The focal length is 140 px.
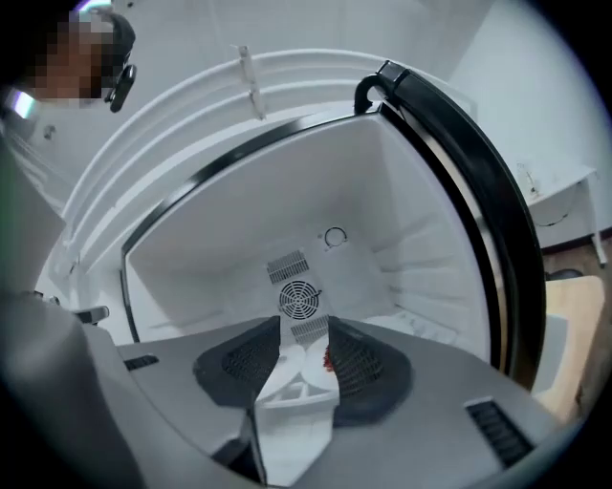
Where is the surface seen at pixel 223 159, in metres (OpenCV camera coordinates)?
(-0.081, -0.086, 0.118)

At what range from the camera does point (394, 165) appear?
0.115 m

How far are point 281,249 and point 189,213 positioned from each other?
0.200 meters

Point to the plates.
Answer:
(314, 370)

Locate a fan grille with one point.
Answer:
[298,302]

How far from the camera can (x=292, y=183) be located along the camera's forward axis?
0.160m

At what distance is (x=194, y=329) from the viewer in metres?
0.195

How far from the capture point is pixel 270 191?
6.24 inches

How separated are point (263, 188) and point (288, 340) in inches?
11.78

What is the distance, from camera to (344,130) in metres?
0.113

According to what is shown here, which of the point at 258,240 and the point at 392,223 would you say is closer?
the point at 392,223

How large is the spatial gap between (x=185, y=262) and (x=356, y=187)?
0.312 m

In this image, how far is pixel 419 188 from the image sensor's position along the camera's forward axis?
101 millimetres

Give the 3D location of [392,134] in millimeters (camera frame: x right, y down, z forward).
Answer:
(80, -104, 101)

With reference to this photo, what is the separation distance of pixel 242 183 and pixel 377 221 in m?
0.182

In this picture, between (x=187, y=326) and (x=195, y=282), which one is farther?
(x=195, y=282)

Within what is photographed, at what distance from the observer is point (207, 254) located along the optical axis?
22.8 centimetres

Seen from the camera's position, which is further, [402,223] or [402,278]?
[402,278]

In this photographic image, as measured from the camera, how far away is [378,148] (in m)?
0.120
